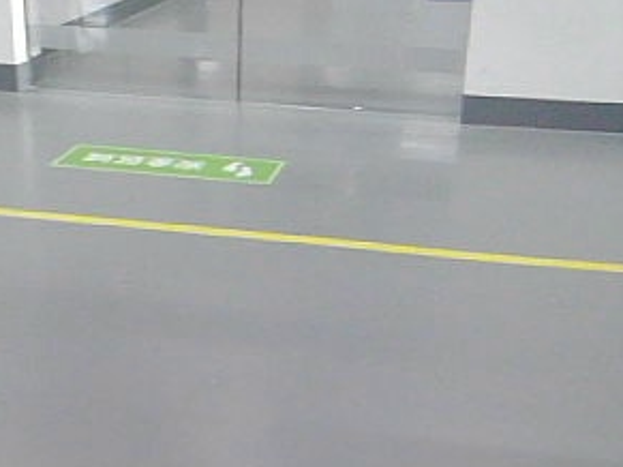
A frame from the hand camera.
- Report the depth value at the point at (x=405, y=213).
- about 322 cm
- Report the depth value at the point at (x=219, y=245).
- about 289 cm
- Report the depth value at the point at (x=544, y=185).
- about 352 cm
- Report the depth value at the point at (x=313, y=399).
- about 209 cm
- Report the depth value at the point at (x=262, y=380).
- about 216 cm
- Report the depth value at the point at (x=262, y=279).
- about 268 cm
